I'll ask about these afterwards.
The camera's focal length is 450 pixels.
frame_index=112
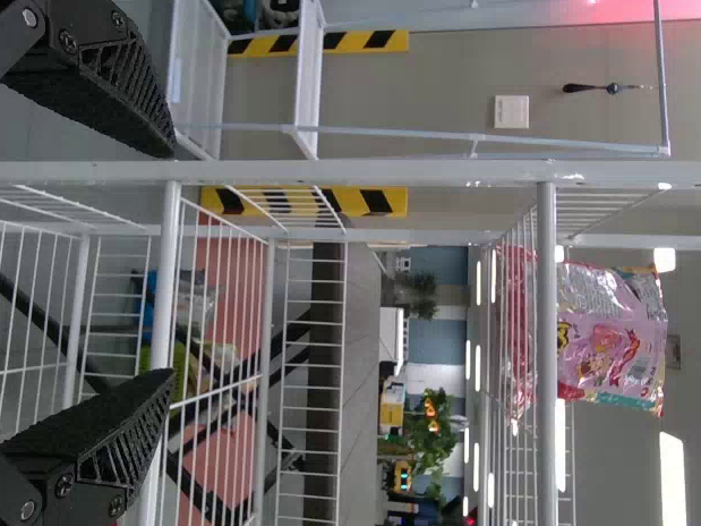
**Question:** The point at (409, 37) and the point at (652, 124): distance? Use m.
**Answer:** Approx. 0.91 m.

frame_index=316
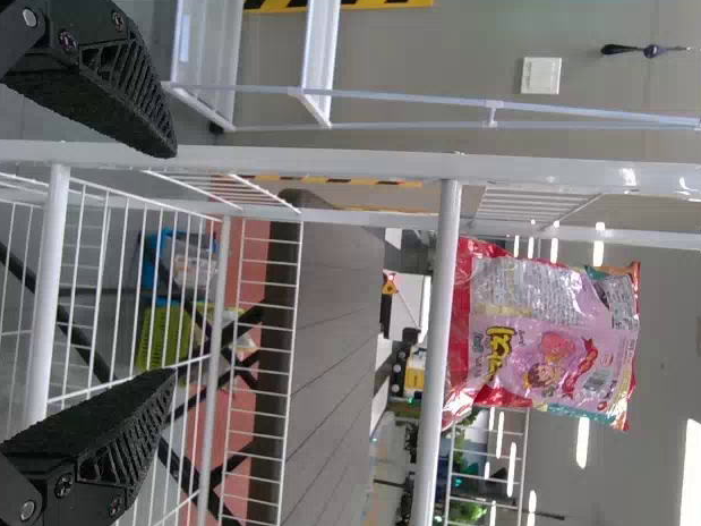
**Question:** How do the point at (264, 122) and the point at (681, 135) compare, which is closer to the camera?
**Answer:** The point at (681, 135).

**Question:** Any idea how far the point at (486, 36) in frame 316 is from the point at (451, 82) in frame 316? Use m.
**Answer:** Approx. 0.19 m.

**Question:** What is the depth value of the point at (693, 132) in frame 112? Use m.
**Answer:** Approx. 1.48 m.

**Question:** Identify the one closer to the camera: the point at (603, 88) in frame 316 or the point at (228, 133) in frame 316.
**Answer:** The point at (603, 88) in frame 316.

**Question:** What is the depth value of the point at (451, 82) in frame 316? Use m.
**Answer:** Approx. 1.52 m.

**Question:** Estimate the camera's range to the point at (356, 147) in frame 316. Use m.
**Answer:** Approx. 1.59 m.

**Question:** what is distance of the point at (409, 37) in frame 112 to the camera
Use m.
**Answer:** Approx. 1.67 m.

